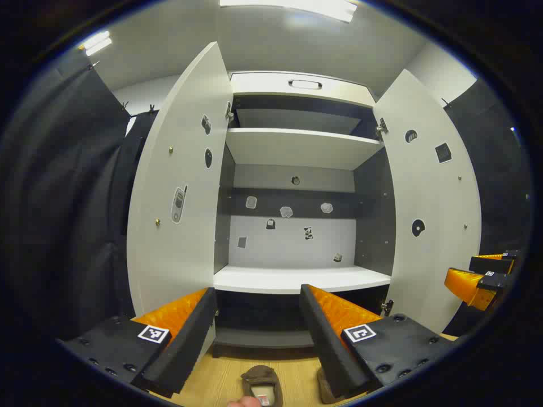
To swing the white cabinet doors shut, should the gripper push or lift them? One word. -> Push
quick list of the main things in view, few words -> cabinet, stickers, gripper fingers, dark curtains, ceiling lights
Camera-wise, the point at (166, 281) or the open shoe cabinet @ (293, 280), which is closer? -> point at (166, 281)
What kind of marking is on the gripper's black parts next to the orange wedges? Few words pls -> black-and-white square tags
Say the depth of the point at (317, 328). [m] Digits only. -> 0.086
